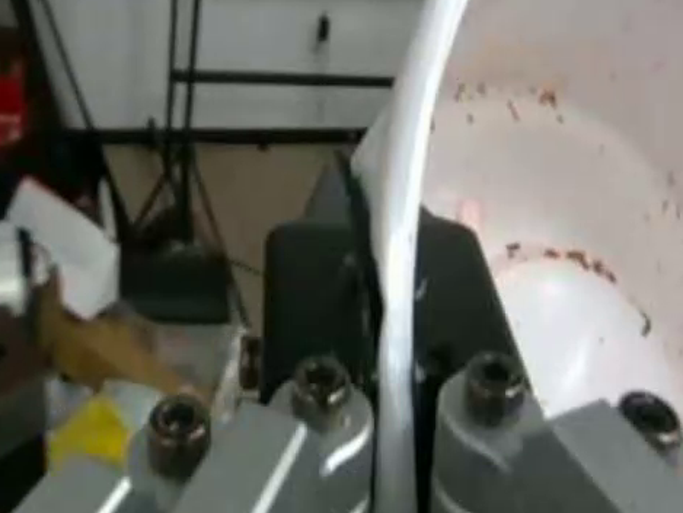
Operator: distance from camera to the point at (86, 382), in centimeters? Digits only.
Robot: 175.0
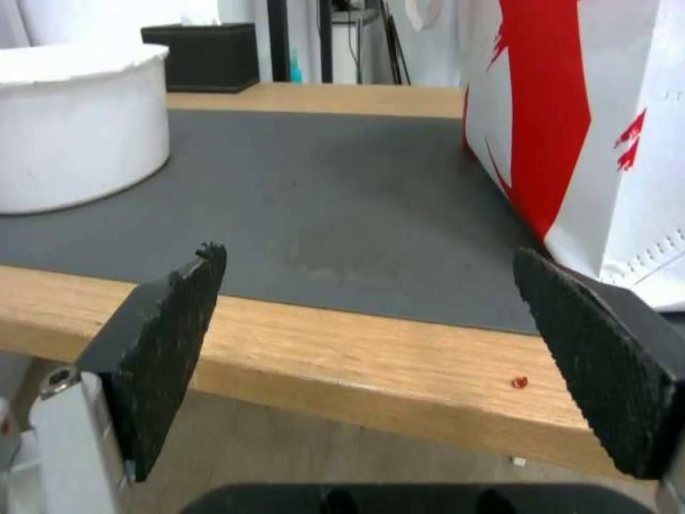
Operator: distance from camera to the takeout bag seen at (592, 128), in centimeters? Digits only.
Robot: 20.3
